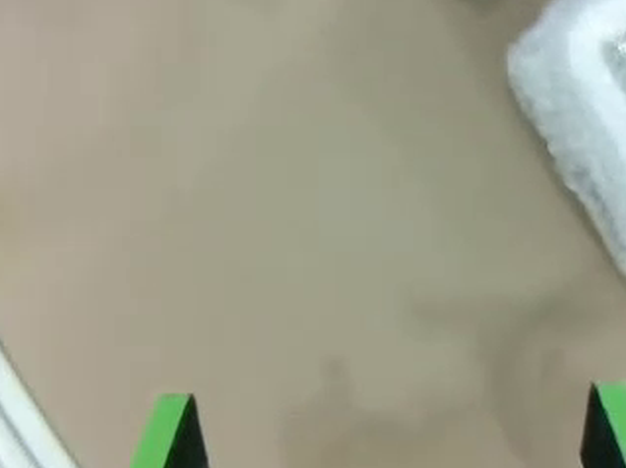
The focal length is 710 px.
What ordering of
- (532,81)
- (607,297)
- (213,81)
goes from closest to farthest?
1. (532,81)
2. (607,297)
3. (213,81)

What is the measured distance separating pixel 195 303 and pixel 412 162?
0.120m

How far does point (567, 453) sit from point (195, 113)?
0.779ft

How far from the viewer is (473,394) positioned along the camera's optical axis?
0.317 m

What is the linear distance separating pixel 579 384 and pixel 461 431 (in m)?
0.059

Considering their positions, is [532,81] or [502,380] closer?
[532,81]

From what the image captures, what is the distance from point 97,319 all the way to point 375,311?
13.4cm

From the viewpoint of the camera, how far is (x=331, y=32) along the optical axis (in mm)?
327

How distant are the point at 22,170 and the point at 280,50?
0.143 metres

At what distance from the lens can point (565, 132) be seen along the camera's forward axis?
26.6 centimetres

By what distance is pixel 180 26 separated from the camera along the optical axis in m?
0.335

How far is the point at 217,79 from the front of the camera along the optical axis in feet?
1.092

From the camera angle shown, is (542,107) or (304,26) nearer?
(542,107)

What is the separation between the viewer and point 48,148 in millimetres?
343

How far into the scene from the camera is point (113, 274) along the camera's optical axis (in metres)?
0.338

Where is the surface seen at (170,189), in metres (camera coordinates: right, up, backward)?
(-0.068, 0.020, -0.335)

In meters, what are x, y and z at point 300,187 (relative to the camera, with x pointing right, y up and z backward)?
(-0.006, 0.021, -0.328)

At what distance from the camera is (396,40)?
323 mm

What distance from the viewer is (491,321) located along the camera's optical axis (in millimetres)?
317

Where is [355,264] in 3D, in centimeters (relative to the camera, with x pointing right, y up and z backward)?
(1.9, -1.4, -32.4)

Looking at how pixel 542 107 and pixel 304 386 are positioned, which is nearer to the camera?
pixel 542 107

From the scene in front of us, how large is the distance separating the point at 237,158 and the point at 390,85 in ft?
0.257

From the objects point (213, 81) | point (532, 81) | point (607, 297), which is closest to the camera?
point (532, 81)
